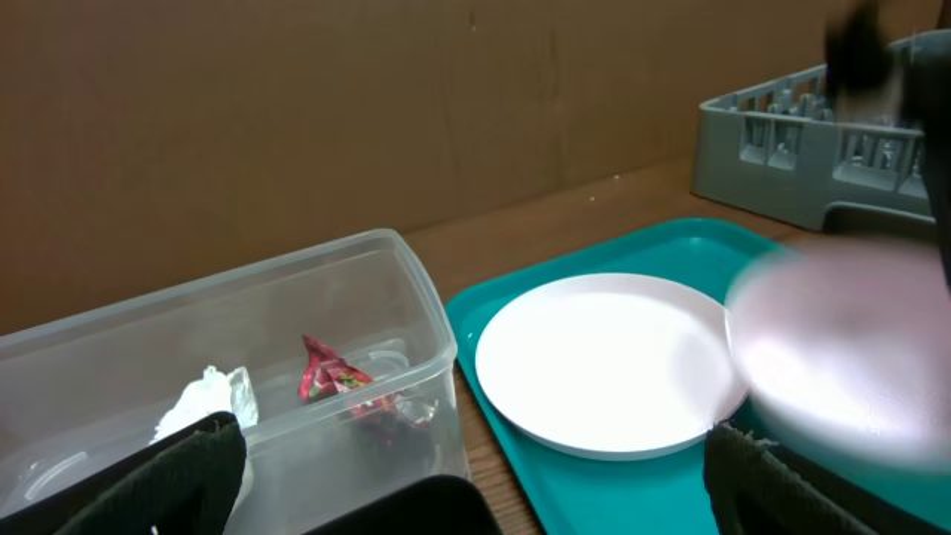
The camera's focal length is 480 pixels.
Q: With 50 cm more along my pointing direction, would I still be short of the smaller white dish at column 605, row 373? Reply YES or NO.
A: NO
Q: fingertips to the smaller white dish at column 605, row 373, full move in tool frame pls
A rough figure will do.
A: right by 9 cm, then down by 14 cm, then forward by 20 cm
